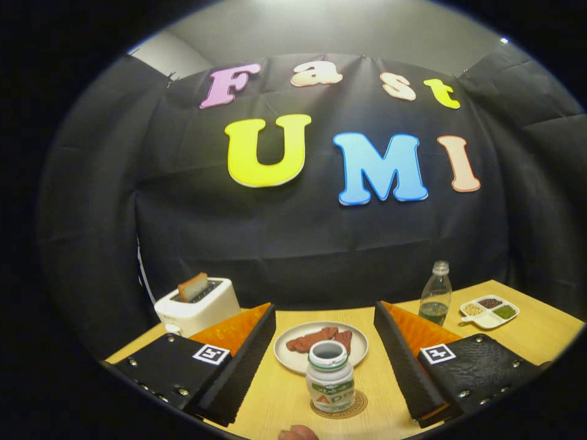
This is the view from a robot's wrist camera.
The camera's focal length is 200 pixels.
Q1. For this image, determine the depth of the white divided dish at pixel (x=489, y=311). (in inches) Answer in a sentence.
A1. From where the picture was taken, the white divided dish at pixel (x=489, y=311) is about 10.6 inches away.

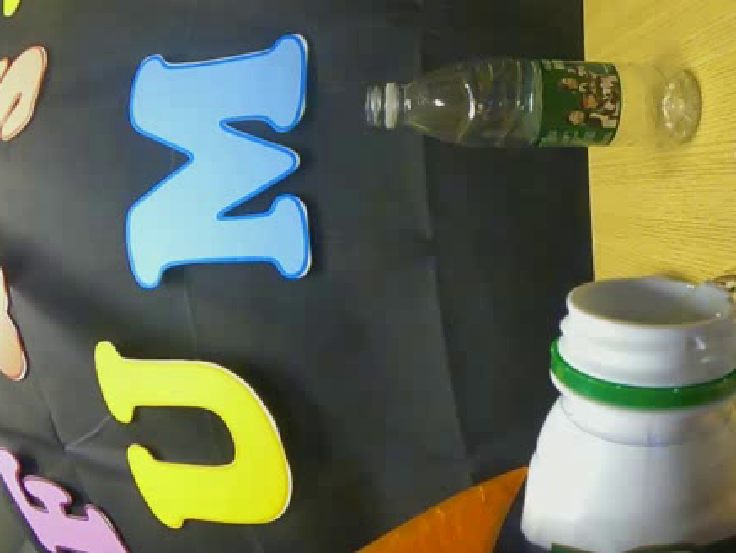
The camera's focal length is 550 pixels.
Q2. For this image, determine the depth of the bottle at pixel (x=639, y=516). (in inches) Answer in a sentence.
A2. From where the picture was taken, the bottle at pixel (x=639, y=516) is about 3.4 inches away.

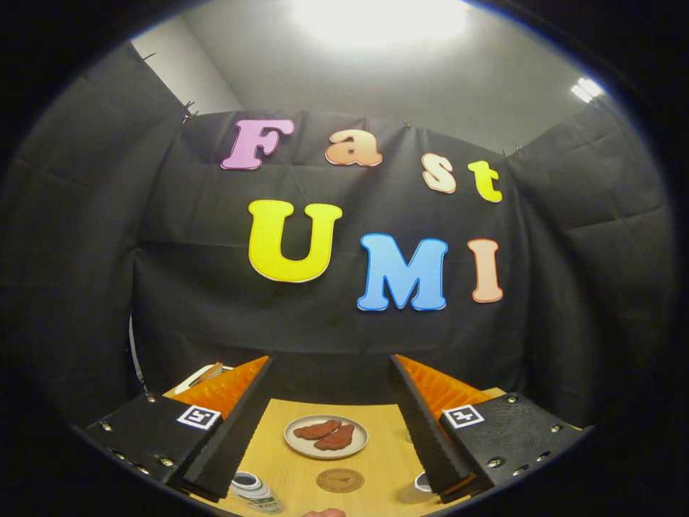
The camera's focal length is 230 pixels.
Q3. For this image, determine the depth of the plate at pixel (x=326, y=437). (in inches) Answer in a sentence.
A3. From where the picture was taken, the plate at pixel (x=326, y=437) is about 15.3 inches away.

